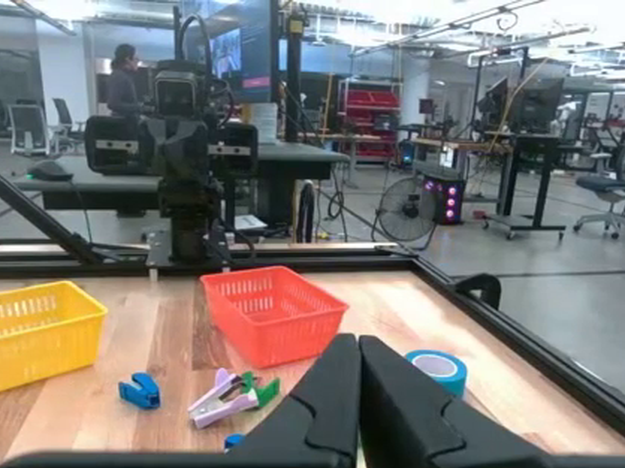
(1) does the tape roll at (452, 367) fall within 150 millimetres of gripper tips
Write 1 for yes and 0 for no.
Solution: 0
